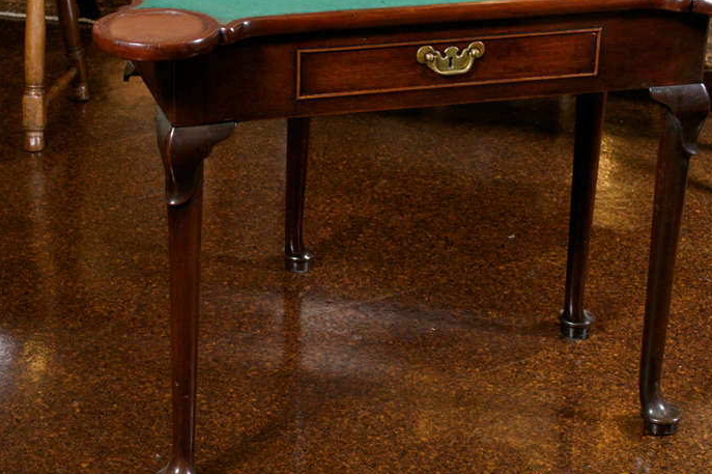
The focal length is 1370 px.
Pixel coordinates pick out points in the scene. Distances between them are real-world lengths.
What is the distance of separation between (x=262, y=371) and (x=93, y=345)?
0.34 meters

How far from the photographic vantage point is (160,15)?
1.90m

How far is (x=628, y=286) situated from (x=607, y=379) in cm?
39

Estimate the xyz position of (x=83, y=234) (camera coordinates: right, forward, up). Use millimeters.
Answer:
(-623, 3123, 5)

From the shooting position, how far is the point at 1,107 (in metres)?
3.82

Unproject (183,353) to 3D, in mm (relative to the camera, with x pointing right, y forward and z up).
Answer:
(-271, 2165, -183)

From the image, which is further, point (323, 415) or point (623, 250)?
point (623, 250)

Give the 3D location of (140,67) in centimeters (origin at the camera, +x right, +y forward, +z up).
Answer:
(-33, 206, 26)

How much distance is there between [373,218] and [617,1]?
130cm

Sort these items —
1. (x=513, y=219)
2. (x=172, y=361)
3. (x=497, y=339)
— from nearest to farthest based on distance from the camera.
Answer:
(x=172, y=361) → (x=497, y=339) → (x=513, y=219)

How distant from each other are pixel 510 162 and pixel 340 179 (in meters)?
0.46

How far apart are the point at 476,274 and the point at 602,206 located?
1.60 ft

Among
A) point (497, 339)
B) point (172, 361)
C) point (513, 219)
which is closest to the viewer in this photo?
point (172, 361)

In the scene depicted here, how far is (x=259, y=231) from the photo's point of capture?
125 inches

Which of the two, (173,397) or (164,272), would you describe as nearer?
(173,397)

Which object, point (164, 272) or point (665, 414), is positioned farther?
point (164, 272)

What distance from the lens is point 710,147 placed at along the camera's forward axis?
3697 millimetres

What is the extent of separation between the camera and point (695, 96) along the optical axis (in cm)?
219

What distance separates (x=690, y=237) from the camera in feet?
10.5

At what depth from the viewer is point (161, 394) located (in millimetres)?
2540

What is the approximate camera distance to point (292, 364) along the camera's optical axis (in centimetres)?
266

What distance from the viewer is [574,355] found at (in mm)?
2732

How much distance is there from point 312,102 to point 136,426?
0.76m
